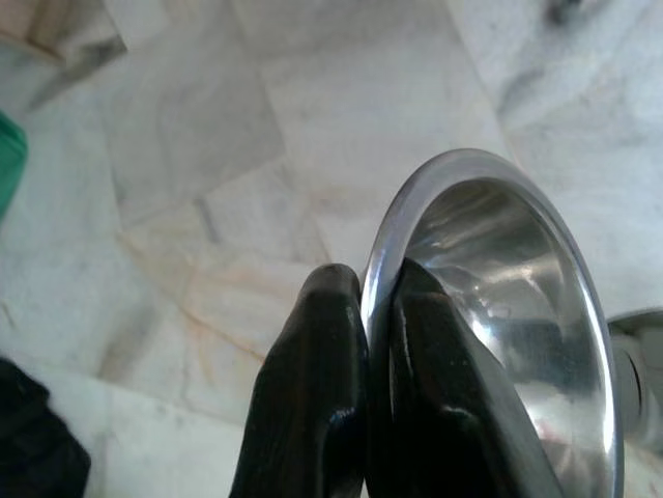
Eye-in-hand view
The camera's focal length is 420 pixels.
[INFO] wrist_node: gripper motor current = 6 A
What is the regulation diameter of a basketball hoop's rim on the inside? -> A regulation basketball rim is 18 inches (about 46 cm) across on the inside.
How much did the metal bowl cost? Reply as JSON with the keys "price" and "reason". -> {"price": null, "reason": "The price can't be told from the photo."}
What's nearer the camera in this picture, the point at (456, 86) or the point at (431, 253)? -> the point at (431, 253)
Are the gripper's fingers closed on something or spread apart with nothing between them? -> They are closed on the rim of a bowl.
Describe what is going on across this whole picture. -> Two dark gripper fingers are pinching the rim of a shiny metal bowl, seen from above a pale, veined stone floor. Parts of other things show at the edges, including something green and something black on the left and another metallic item on the right.
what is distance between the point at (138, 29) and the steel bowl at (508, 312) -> 972 mm
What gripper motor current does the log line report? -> The log reports a gripper motor current of 6 A.
